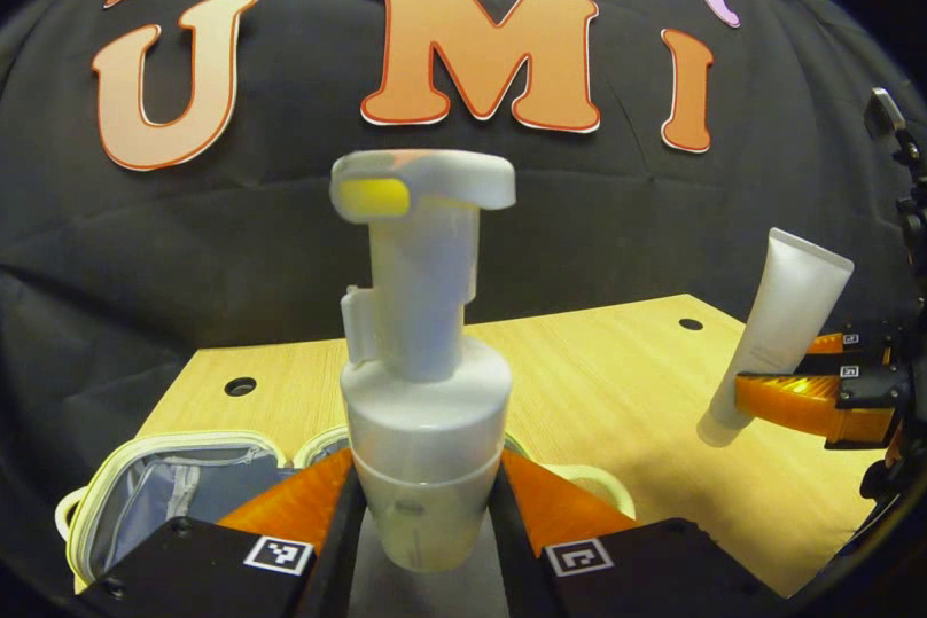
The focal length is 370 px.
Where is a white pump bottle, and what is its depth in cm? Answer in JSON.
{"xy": [427, 380], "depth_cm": 8.9}
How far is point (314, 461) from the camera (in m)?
0.33
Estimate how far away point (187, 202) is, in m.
0.46
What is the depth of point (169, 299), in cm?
53.9
